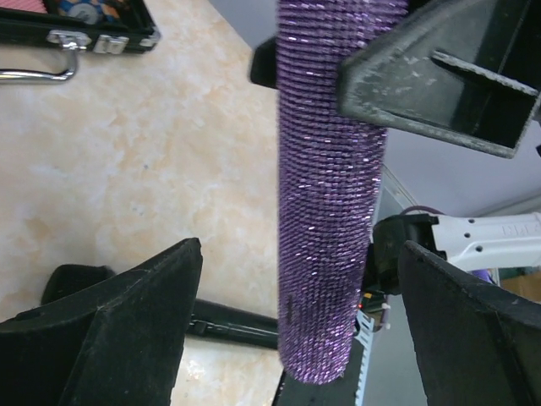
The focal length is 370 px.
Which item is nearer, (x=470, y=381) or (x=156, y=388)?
(x=470, y=381)

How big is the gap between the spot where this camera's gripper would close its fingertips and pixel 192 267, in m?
0.04

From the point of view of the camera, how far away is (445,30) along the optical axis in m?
0.11

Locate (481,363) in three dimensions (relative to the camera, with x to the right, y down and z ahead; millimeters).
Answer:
(47, 36, 78)

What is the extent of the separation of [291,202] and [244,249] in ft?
1.01

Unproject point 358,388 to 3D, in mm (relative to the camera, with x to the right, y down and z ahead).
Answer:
(114, 239, 460)

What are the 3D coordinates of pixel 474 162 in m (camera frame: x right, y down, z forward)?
(0.389, -0.077, 0.668)

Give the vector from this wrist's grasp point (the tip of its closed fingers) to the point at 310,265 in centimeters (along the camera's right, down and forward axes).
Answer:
(0.5, 0.5, -0.7)

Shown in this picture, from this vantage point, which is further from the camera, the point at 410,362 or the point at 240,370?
the point at 410,362

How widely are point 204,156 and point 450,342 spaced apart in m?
0.39

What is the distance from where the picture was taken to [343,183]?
0.411 ft

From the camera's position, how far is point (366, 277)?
0.47 metres

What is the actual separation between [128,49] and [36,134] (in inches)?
5.65

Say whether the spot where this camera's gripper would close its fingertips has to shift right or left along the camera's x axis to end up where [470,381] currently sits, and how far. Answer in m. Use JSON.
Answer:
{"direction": "right", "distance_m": 0.037}

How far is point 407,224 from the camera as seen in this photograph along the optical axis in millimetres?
420

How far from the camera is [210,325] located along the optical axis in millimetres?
335

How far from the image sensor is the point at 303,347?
0.530ft

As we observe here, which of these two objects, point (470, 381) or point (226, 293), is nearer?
point (470, 381)

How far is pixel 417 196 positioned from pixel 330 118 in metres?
0.72

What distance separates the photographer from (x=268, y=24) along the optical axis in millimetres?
607

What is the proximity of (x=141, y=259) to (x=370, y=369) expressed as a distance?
34.3 centimetres

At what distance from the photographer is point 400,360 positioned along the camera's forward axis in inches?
21.20

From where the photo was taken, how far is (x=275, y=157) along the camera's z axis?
53.3cm

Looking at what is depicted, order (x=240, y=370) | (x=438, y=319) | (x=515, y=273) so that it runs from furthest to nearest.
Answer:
(x=515, y=273)
(x=240, y=370)
(x=438, y=319)

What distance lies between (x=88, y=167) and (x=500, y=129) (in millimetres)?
338

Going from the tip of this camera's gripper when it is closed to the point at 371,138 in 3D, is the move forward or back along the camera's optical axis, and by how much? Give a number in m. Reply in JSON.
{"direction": "back", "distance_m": 0.029}

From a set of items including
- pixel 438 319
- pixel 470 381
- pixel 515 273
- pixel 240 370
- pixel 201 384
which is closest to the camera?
pixel 470 381
